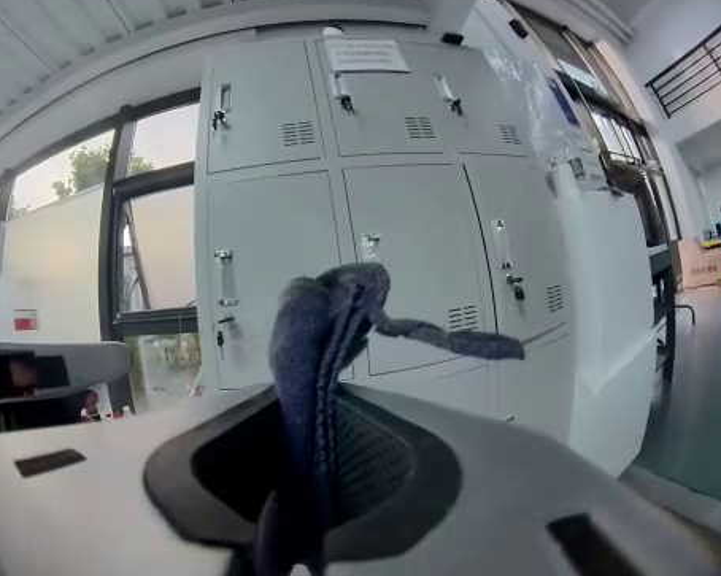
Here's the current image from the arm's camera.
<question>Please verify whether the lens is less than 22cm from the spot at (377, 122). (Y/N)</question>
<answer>N</answer>
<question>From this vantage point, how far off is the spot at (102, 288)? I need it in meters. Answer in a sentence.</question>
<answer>Relative to the camera, the spot at (102, 288) sits at a depth of 0.847m.</answer>
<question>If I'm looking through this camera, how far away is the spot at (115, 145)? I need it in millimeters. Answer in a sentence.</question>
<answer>Along the camera's viewing axis, the spot at (115, 145) is 866mm out.</answer>
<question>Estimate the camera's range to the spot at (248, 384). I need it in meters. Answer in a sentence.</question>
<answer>The camera sees the spot at (248, 384) at a depth of 0.408m.</answer>
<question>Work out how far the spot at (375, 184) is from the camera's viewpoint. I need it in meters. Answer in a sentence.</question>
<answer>Relative to the camera, the spot at (375, 184) sits at a depth of 0.478m.</answer>
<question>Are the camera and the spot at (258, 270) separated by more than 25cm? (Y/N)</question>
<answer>Y</answer>
